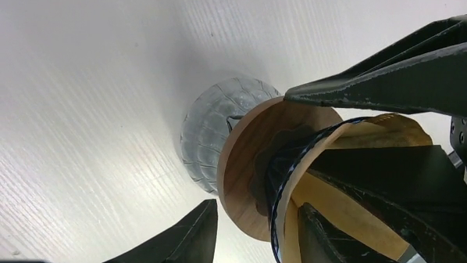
The light tan-brown paper coffee filter, left of the hand or right of it? Reply in plain English.
Answer: Going by the photo, right.
How deep is the light tan-brown paper coffee filter relative to the fingertips, in the gripper's pointing direction? Reply in plain English.
Answer: Something like 3.4 cm.
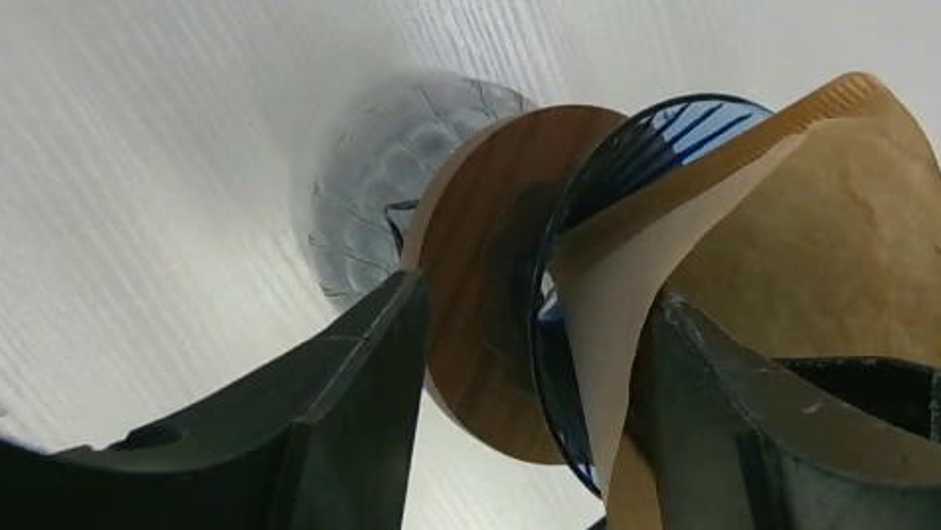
The light tan-brown paper coffee filter seen at (x=811, y=236), left of the hand or right of it? Reply in plain English.
Answer: Going by the photo, right.
How deep is the light tan-brown paper coffee filter seen at (x=811, y=236) relative to the fingertips, in the gripper's pointing direction? Reply in plain English.
Answer: Something like 2.2 cm.
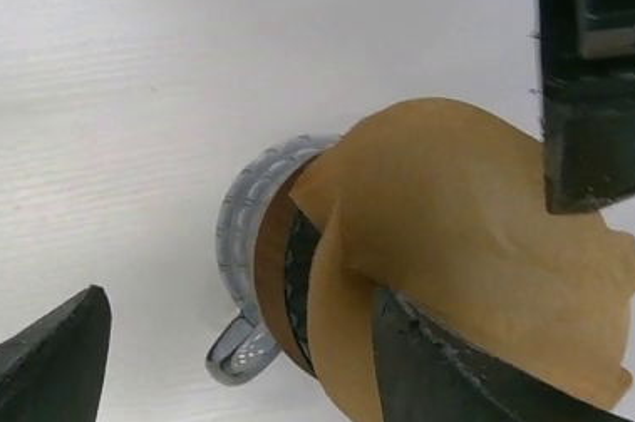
The light tan-brown paper coffee filter seen at (x=428, y=196), left of the hand or right of it? Reply in plain English.
Answer: Going by the photo, right.
How deep is the light tan-brown paper coffee filter seen at (x=428, y=196) relative to the fingertips, in the gripper's pointing direction? Reply in plain English.
Answer: Something like 3.6 cm.
